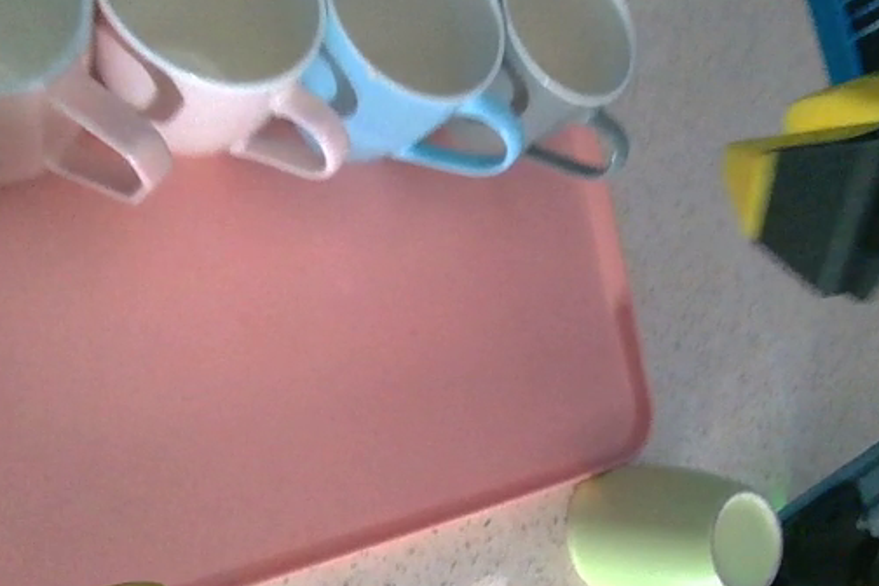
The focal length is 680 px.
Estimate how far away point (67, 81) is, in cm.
21.4
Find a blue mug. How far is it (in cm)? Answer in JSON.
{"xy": [412, 35], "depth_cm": 30.3}
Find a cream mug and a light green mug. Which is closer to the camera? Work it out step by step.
Cream mug: pixel (2, 44), depth: about 20.4 cm
Light green mug: pixel (674, 536), depth: about 35.6 cm
Depths: 20.4 < 35.6
Answer: cream mug
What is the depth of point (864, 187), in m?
0.219
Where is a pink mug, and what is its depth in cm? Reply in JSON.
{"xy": [211, 27], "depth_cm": 25.9}
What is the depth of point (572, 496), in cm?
42.6
